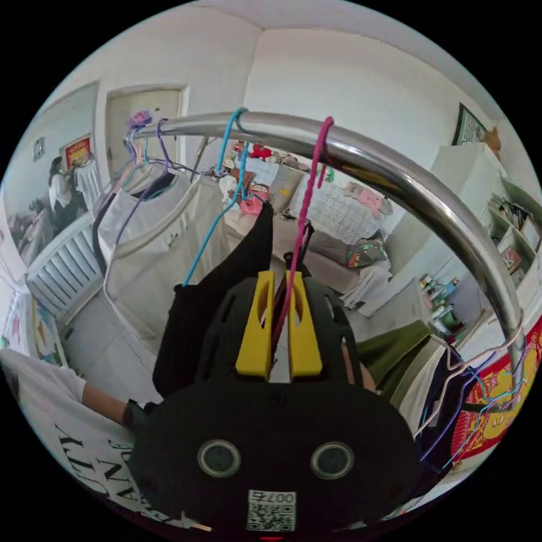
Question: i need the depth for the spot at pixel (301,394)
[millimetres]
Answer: 45 mm

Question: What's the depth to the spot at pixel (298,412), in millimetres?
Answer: 40 mm

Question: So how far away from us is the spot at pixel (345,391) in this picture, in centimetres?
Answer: 4.4 cm

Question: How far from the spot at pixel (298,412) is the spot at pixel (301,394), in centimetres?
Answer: 0.6 cm

